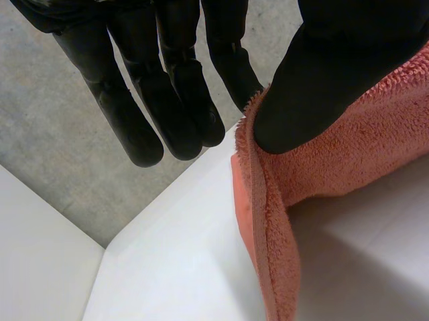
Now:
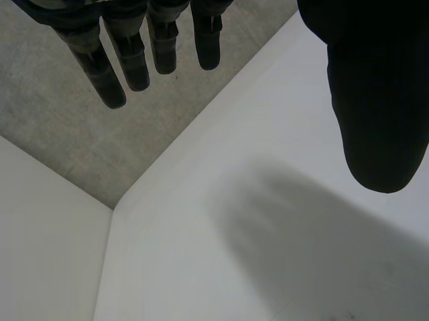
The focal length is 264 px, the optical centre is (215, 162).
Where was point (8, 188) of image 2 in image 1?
[4, 221]
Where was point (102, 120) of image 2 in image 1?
[104, 159]
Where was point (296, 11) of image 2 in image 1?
hidden
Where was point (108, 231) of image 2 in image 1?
[97, 270]
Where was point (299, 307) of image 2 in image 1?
out of view
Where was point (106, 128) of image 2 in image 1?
[108, 167]
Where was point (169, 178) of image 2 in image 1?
[162, 221]
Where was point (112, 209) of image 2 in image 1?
[104, 248]
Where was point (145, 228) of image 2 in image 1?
[132, 270]
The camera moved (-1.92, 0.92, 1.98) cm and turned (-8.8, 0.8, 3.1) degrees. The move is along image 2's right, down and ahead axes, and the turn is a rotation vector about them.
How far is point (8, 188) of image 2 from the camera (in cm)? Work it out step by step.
In image 1: (4, 221)
Lens distortion: small
Without the rotation = (4, 221) rotated by (8.8, -0.8, -3.1) degrees = (6, 191)
Parallax in y = 191 − 188 = 3 px, too small to triangulate
Estimated depth ≈ 46.5 cm
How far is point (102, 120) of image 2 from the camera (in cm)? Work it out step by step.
In image 1: (104, 159)
Lens distortion: small
Without the rotation = (104, 159) rotated by (8.8, -0.8, -3.1) degrees = (97, 124)
Parallax in x = 97 − 102 = -5 px, too small to triangulate
Estimated depth ≈ 61.5 cm
